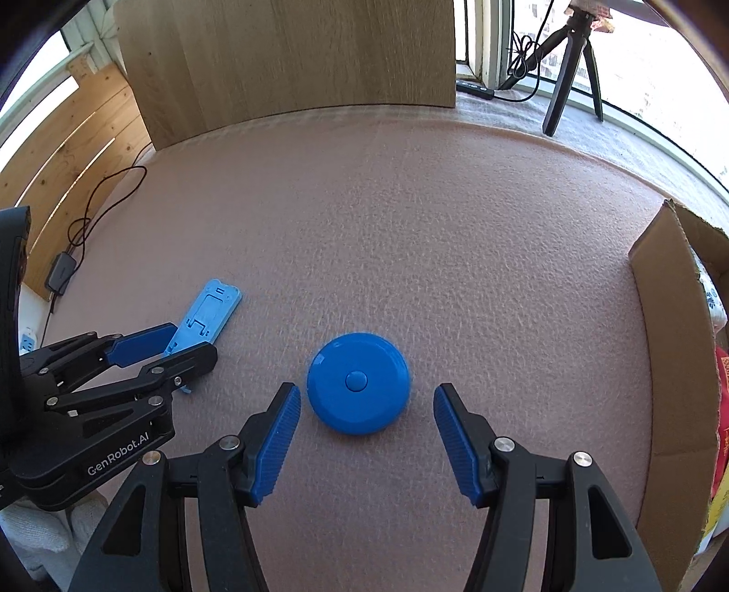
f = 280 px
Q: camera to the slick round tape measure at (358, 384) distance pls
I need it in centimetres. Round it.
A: Approx. 12 centimetres.
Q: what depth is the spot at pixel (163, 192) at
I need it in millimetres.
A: Approx. 274 millimetres.
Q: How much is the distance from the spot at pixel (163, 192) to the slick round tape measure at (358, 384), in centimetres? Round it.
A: Approx. 36 centimetres.
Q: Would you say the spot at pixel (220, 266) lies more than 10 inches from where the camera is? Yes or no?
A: No.
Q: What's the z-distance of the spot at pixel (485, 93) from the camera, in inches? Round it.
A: Approx. 10 inches.
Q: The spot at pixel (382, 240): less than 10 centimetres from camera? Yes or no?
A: No.
